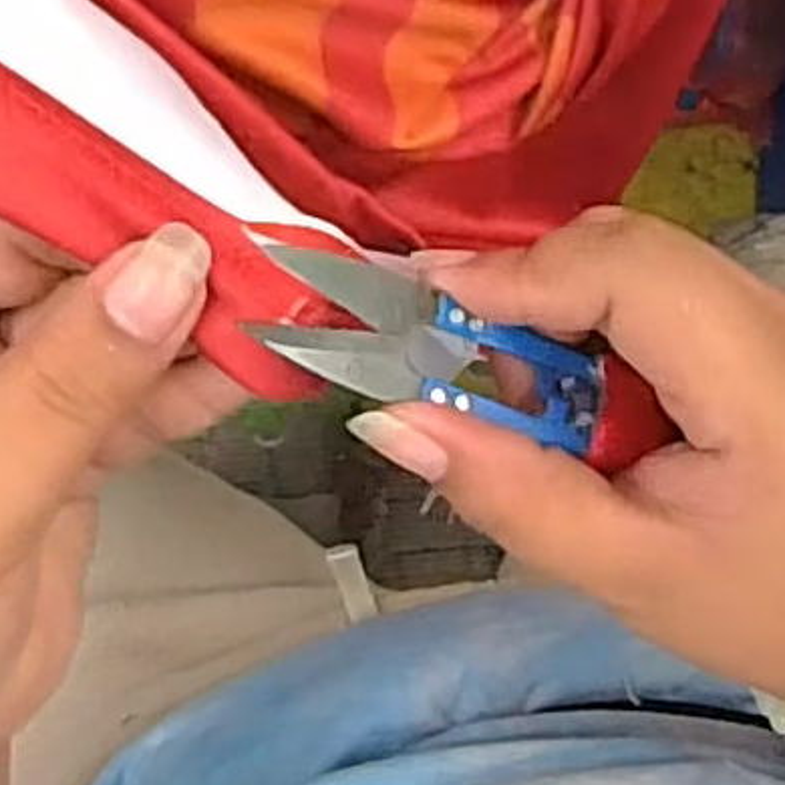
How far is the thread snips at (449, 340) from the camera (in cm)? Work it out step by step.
Endpoints: (270, 259), (665, 413)
Real size ~ 8.2 cm
Size in the image = sqrt((665 - 270)**2 + (413 - 259)**2) = 424 px
Focal length ~ 1230 px
Depth = focal length * real size / size in the image = 1230 * 8.2 / 424 = 23.8 cm
